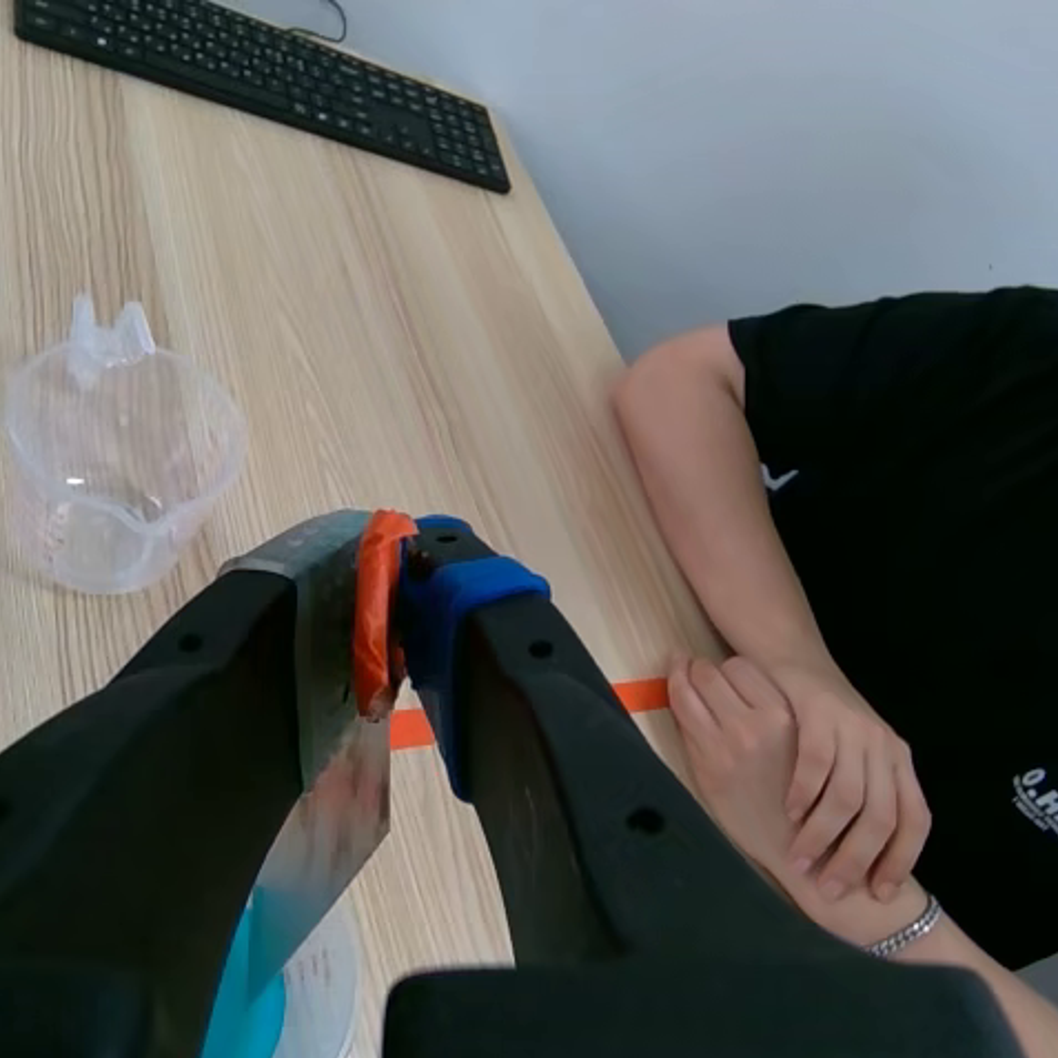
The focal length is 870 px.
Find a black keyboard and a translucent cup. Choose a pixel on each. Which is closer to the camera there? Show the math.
Black keyboard: at (191, 45), depth ≈ 65.8 cm
Translucent cup: at (123, 433), depth ≈ 42.5 cm
Depths: 42.5 < 65.8
Answer: translucent cup
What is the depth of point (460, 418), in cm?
59.9
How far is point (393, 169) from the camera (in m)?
0.73
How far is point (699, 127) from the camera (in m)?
0.82
